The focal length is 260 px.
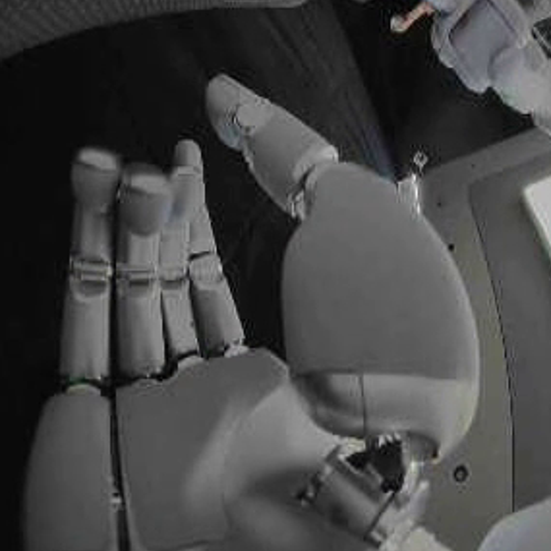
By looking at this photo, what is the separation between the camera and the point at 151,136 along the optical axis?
51.1 cm

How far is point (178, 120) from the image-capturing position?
1.878 ft

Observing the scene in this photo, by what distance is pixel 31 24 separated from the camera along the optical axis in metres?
0.09

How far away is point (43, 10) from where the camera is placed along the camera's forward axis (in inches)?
3.48
